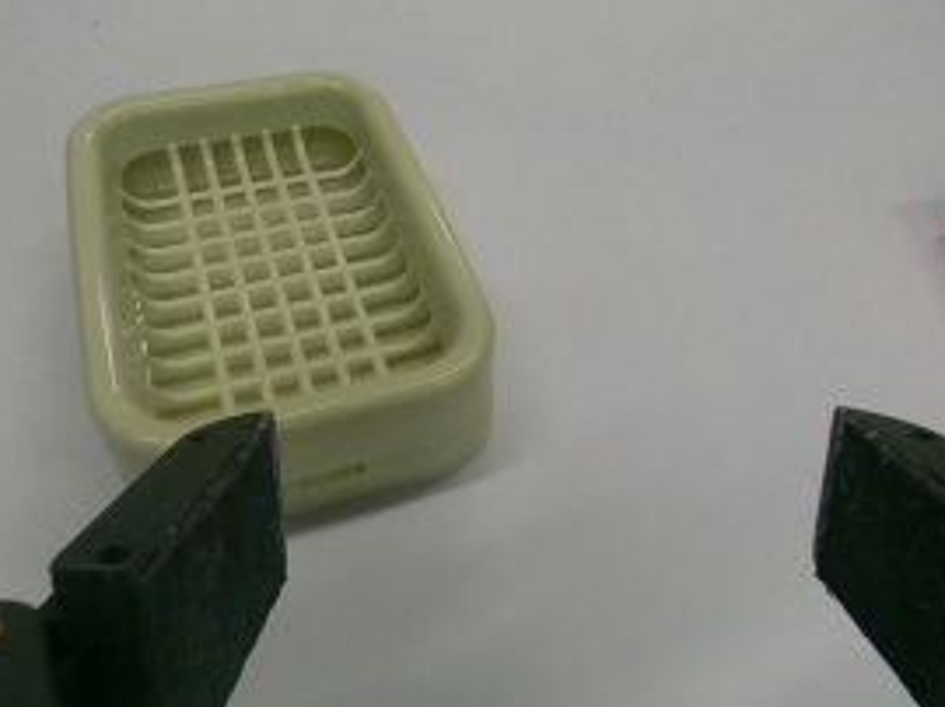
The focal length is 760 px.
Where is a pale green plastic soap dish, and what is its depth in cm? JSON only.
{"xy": [278, 295], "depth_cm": 18.7}
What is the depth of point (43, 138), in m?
0.245
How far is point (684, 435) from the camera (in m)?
0.190
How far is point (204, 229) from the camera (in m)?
0.204
